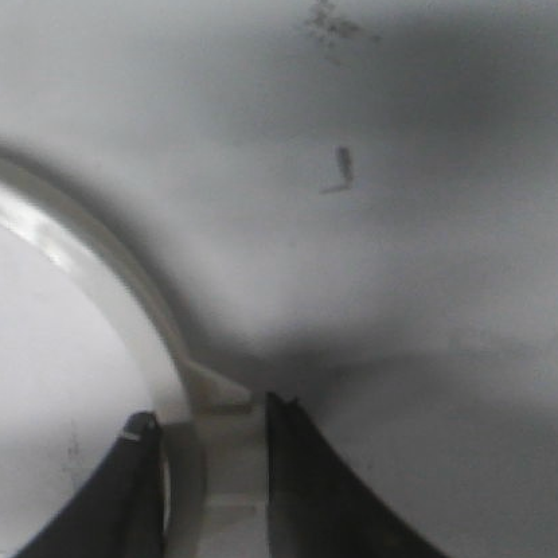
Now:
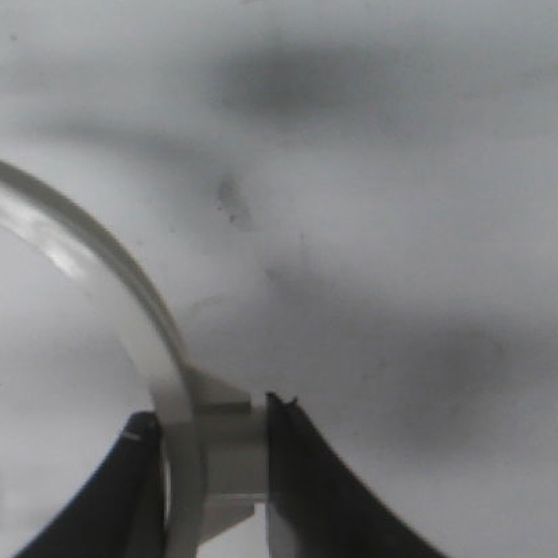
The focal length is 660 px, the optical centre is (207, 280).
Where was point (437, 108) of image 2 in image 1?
out of view
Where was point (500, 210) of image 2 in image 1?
out of view
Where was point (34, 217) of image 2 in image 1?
moved
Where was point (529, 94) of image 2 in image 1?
out of view
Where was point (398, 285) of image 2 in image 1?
out of view
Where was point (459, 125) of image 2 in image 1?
out of view
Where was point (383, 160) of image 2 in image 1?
out of view
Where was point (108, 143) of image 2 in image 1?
out of view
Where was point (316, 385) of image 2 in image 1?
out of view
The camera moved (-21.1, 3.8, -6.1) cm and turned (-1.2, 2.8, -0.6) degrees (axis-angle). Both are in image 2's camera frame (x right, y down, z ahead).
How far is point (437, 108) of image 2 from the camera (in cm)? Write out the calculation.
Match in image 1: out of view, so can't triangulate
Depth by eye ≈ 18.5 cm
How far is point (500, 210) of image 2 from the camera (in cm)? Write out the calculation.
Match in image 1: out of view, so can't triangulate
Depth by eye ≈ 19.0 cm
